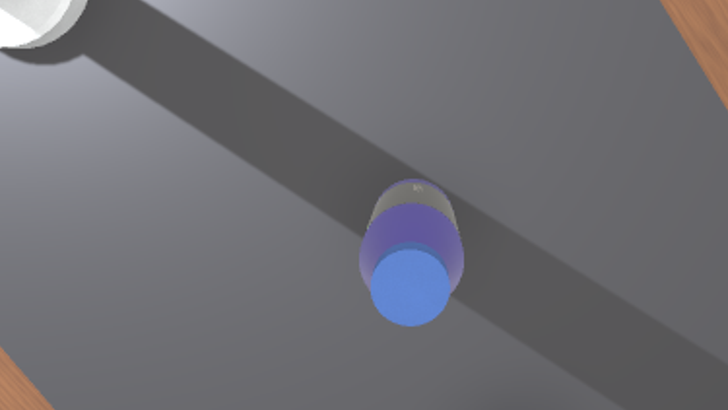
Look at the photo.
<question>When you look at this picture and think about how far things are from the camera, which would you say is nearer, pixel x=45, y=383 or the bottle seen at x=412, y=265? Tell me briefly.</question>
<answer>Looks like the bottle seen at x=412, y=265.</answer>
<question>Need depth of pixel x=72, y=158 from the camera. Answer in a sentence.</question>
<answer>Its depth is about 0.412 meters.</answer>
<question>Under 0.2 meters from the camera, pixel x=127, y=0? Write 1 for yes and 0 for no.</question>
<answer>0</answer>
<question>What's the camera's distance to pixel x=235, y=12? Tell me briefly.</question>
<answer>Looks like 0.392 meters.</answer>
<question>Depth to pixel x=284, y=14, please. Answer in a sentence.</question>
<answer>Pixel x=284, y=14 sits about 0.390 meters away.</answer>
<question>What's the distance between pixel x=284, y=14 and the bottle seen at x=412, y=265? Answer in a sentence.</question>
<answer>My estimate is 0.189 meters.</answer>
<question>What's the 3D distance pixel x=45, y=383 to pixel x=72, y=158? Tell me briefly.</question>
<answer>0.142 meters or so.</answer>
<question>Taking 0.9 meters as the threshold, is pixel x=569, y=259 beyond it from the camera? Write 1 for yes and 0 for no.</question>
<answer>0</answer>
